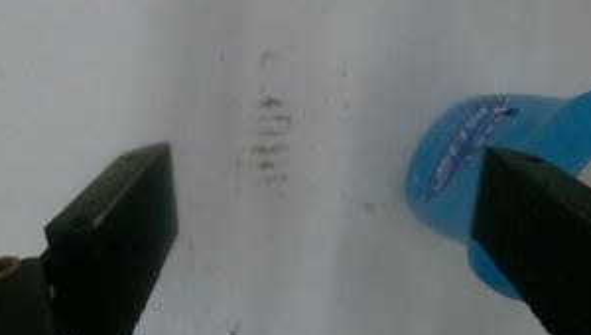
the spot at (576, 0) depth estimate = 28.5 cm
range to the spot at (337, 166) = 30.8 cm
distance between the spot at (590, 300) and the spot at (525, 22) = 27.0 cm
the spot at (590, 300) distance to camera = 7.1 cm
